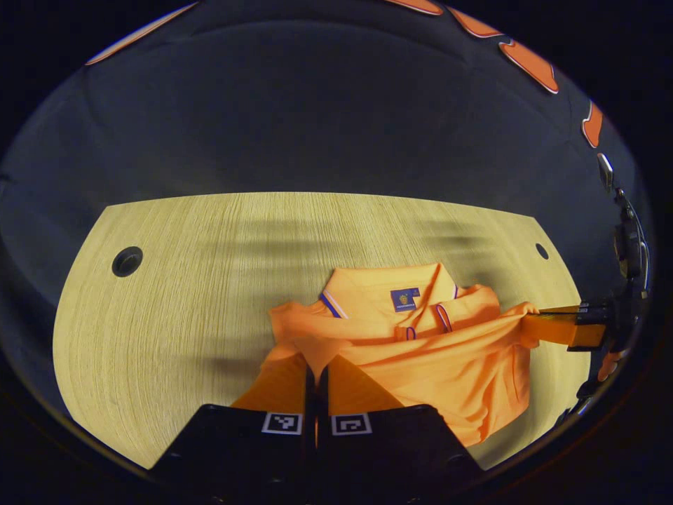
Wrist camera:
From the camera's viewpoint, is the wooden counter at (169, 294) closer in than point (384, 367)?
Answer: No.
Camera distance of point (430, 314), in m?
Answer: 0.238 m.
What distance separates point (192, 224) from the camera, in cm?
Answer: Close to 28.6 cm.
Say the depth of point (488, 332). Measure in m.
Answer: About 0.211 m from the camera.
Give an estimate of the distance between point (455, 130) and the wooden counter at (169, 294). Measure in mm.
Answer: Estimated: 459 mm.
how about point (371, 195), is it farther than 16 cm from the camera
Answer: Yes.
